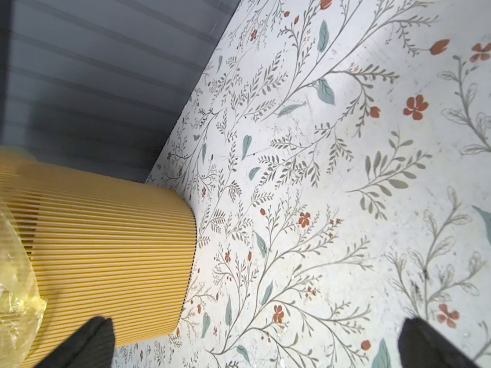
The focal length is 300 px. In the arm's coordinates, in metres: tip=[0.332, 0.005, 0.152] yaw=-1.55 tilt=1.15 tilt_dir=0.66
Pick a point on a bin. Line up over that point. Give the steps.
Bin: at (18, 246)
Going straight down, the gripper lands at: (443, 306)
Offset right in the image ≈ -0.310 m
Offset up in the image ≈ 0.046 m
Image right, in the arm's axes = (cos(yaw), sin(yaw)) = (cos(-1.55), sin(-1.55)) = (0.021, -1.000)
Image up, in the arm's axes = (-sin(yaw), cos(yaw)) = (1.000, 0.021)
Move = offset right * image right + offset up * image up = -0.310 * (0.021, -1.000) + 0.046 * (1.000, 0.021) = (0.039, 0.311) m
Goal = tip + move = (0.332, 0.005) + (0.039, 0.311) = (0.371, 0.316) m
Distance to move = sqrt(0.039^2 + 0.311^2) = 0.313 m
Lined up before moving (within 0.02 m)? 0.313 >= 0.02, so no
